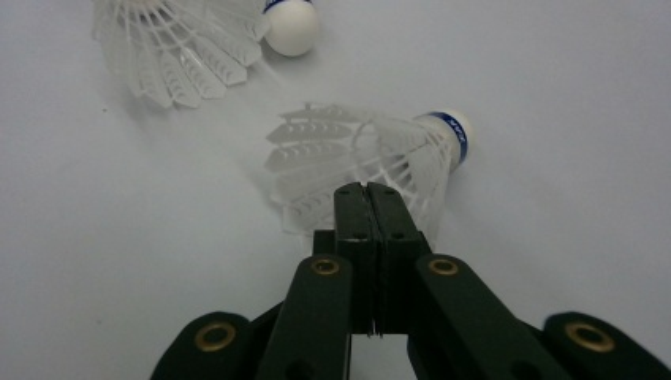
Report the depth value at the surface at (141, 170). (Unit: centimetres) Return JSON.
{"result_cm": 13.0}
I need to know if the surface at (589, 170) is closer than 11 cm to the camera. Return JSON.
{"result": false}
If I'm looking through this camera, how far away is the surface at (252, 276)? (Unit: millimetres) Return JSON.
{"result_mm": 120}
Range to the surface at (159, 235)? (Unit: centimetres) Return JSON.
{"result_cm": 12.1}
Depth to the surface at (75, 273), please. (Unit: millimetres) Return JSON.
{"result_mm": 111}
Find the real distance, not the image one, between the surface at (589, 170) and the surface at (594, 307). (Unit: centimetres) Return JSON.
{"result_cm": 6.7}
